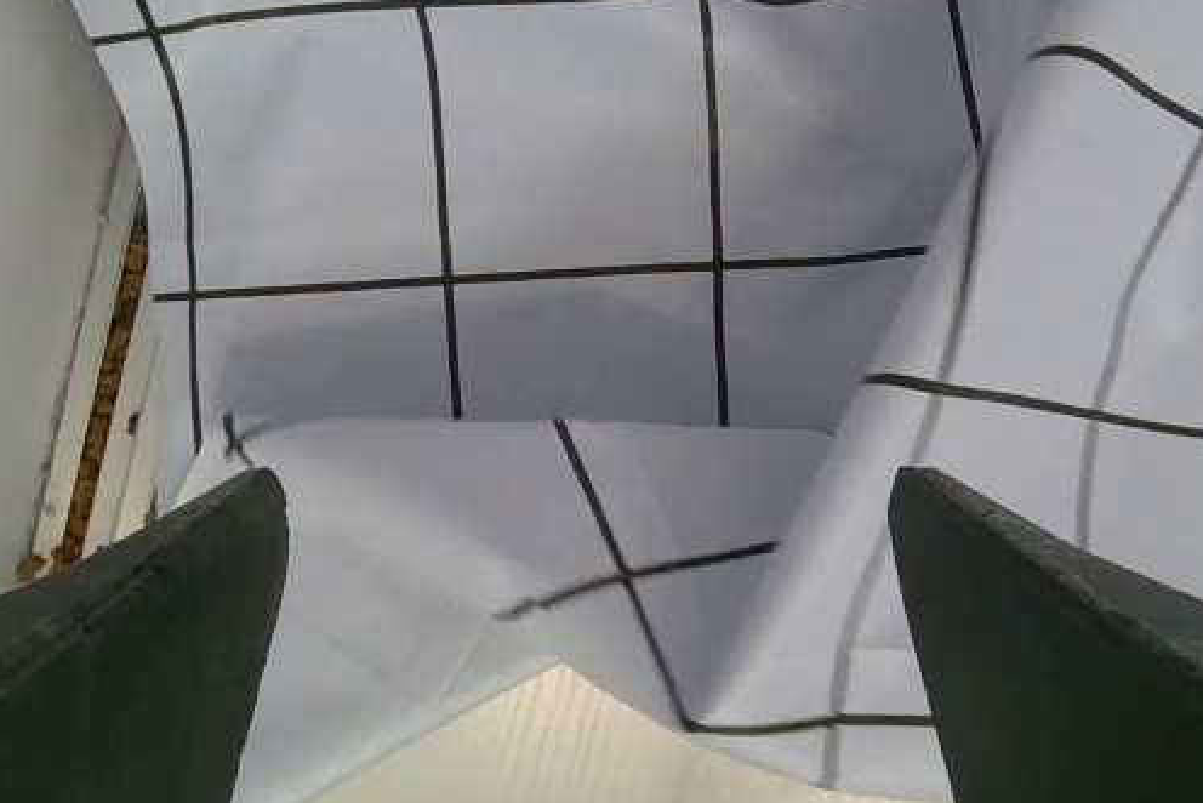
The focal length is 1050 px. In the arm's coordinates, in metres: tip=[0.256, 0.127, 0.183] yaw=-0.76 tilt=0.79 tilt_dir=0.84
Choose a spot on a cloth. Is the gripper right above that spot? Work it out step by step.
Cloth: pixel (770, 137)
Going straight down, the gripper lands at: (610, 370)
Offset right in the picture ~ 0.048 m
Offset up in the picture ~ 0.070 m
Picture right, in the arm's axes = (cos(yaw), sin(yaw)) = (cos(-0.76), sin(-0.76)) = (0.725, -0.689)
Picture up, in the arm's axes = (-sin(yaw), cos(yaw)) = (0.689, 0.725)
Move = offset right * picture right + offset up * picture up = 0.048 * (0.725, -0.689) + 0.070 * (0.689, 0.725) = (0.083, 0.018) m
New position = tip + move = (0.256, 0.127) + (0.083, 0.018) = (0.339, 0.145) m
Length of the move = sqrt(0.083**2 + 0.018**2) = 0.085 m
Lined up (within 0.02 m)? 0.085 >= 0.02, so no
